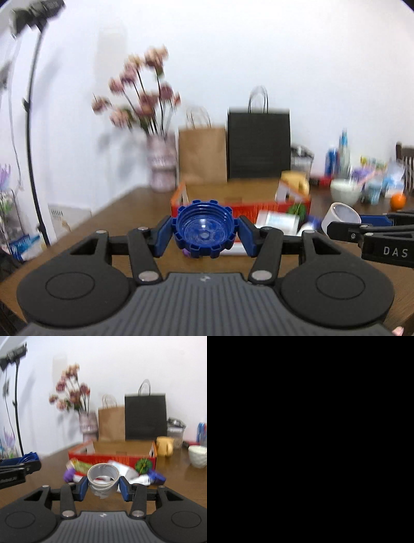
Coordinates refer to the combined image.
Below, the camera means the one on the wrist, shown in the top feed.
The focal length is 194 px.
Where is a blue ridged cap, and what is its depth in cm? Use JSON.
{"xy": [205, 229], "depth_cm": 14.6}
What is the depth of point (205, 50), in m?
0.78
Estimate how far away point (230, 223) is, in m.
0.14
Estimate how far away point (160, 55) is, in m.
0.52
